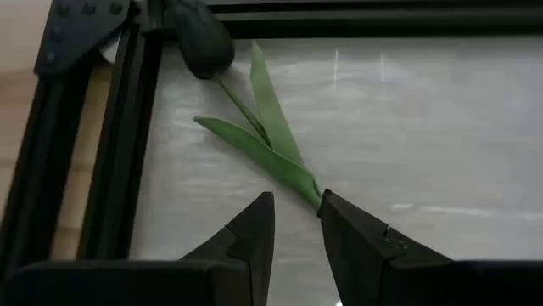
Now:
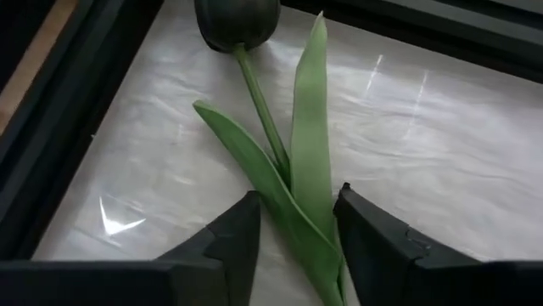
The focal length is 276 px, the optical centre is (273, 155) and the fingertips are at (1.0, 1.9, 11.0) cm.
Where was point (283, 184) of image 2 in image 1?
[267, 146]
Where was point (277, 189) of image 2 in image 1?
[265, 151]
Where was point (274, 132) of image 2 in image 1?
[254, 116]
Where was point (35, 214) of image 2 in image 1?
[126, 216]
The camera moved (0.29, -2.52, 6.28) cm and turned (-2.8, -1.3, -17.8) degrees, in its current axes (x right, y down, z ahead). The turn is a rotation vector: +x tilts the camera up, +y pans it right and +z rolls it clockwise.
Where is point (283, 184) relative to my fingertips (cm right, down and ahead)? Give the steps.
Same point in image 1: (267, 146)
Lens distortion: small
Corrected for the turn = (267, 146) rotated by (2.8, 1.3, 17.8) degrees = (278, 132)
Parallax in y = 132 − 184 = -52 px
Pixels from centre = 132 − 155 = -23 px
Depth = (focal length × move down − pixels from centre × move ahead) ÷ parallax = (276 × (-2.52) − (-23) × 6.28) ÷ (-52) = (-695.52 − (-144.44)) ÷ (-52) = -551.08 ÷ (-52) = 10.6 cm
Right of the camera = (x − centre x) × depth ÷ focal length = (283 − 273) × 10.6 ÷ 276 = 0.4 cm
Down from the camera = (y − centre y) × depth ÷ focal length = (184 − 155) × 10.6 ÷ 276 = 1.1 cm
From the fingertips = (right, down, depth) − fingertips = (0.4, 1.1, 10.6) − (1.0, 1.9, 11.0) = (-0.6, -0.8, -0.4) cm
Between the fingers? yes
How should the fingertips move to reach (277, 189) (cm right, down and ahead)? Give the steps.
Same point in image 1: (265, 151)
Lens distortion: small
Corrected for the turn = (265, 151) rotated by (2.8, 1.3, 17.8) degrees = (275, 136)
Parallax in y = 136 − 189 = -53 px
Pixels from centre = 136 − 155 = -19 px
Depth = (focal length × move down − pixels from centre × move ahead) ÷ parallax = (276 × (-2.52) − (-19) × 6.28) ÷ (-53) = (-695.52 − (-119.32)) ÷ (-53) = -576.2 ÷ (-53) = 10.9 cm
Right of the camera = (x − centre x) × depth ÷ focal length = (277 − 273) × 10.9 ÷ 276 = 0.2 cm
Down from the camera = (y − centre y) × depth ÷ focal length = (189 − 155) × 10.9 ÷ 276 = 1.3 cm
From the fingertips = (right, down, depth) − fingertips = (0.2, 1.3, 10.9) − (1.0, 1.9, 11.0) = (-0.8, -0.6, -0.1) cm
Between the fingers? yes
